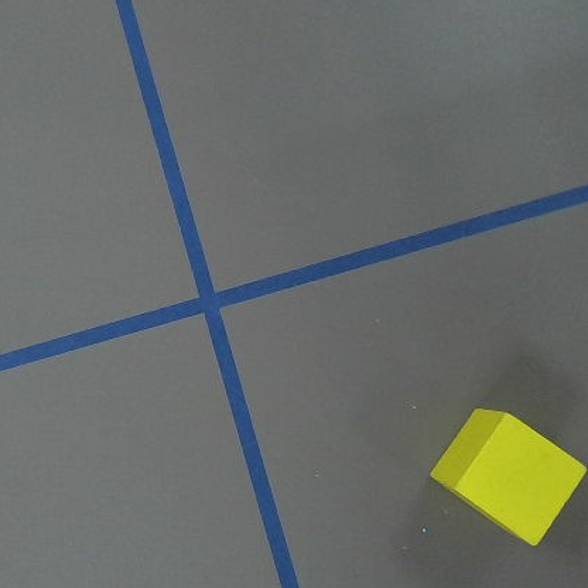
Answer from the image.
(1) I'm curious how wide the yellow block at (512,474) is. Report lengths in inches.
Solution: 2.5in
(2) Work out how far the yellow block at (512,474) is from the camera's viewpoint. Report lengths in inches.
Solution: 13.1in
